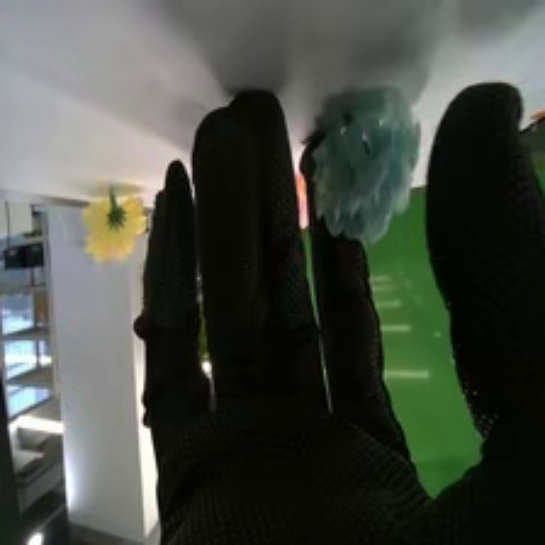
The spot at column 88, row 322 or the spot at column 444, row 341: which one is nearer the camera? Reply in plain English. The spot at column 444, row 341 is the nearer one.
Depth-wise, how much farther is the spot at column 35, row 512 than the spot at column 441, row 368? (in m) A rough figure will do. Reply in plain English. Around 2.0 m deeper.
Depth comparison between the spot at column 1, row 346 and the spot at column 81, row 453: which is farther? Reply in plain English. The farther one is the spot at column 1, row 346.
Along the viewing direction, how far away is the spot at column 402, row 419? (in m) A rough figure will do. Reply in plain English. I'd say 1.2 m.
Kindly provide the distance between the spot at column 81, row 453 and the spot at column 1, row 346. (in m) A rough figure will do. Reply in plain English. Estimated: 2.0 m.
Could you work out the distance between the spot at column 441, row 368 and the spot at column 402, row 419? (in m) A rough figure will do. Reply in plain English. Close to 0.2 m.
